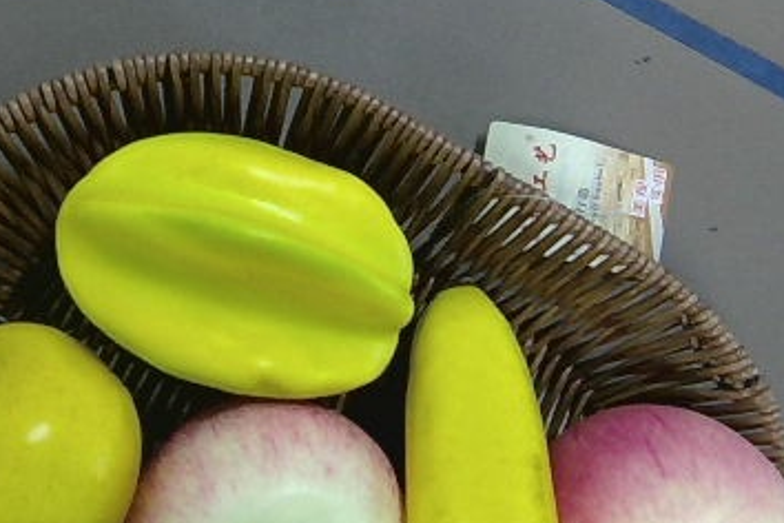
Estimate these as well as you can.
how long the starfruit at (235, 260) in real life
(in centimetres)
about 10.2 cm

